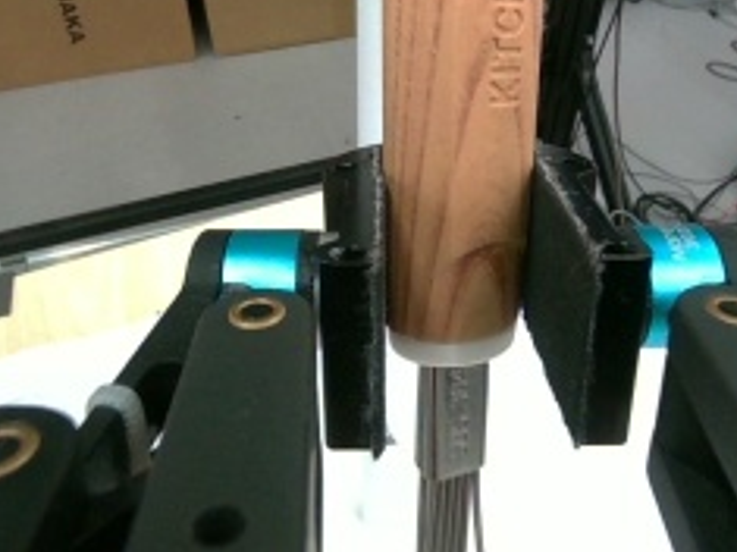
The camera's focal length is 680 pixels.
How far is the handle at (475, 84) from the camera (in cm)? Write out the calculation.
Actual span: about 2.1 cm
Edge pixels: (384, 84), (537, 84)
Span in the image = 537 - 384 = 153 px
Distance = focal length * actual span / span in the image = 680 * 2.1 / 153 = 9.3 cm
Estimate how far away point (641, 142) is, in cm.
177.4
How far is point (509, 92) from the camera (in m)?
0.093
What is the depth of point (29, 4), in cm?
168.8
